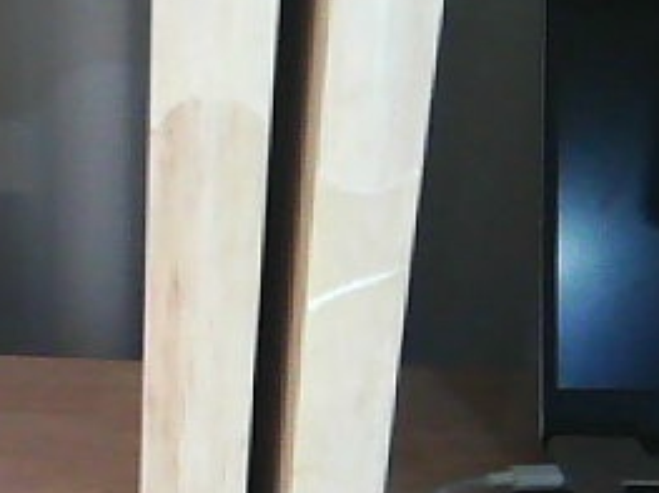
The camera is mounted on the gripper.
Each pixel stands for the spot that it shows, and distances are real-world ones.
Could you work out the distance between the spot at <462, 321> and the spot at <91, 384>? I'd say 0.184 metres.
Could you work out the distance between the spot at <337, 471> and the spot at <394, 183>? I'd say 0.051 metres.
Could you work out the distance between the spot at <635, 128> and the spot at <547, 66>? I'd say 0.038 metres.
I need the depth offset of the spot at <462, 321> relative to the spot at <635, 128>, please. The spot at <462, 321> is 0.138 metres farther back.
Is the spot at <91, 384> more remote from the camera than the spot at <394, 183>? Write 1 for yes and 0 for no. 1
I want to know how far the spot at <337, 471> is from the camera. Somewhere near 0.209 metres.
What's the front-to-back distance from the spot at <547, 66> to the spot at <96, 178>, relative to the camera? Depth difference is 0.117 metres.
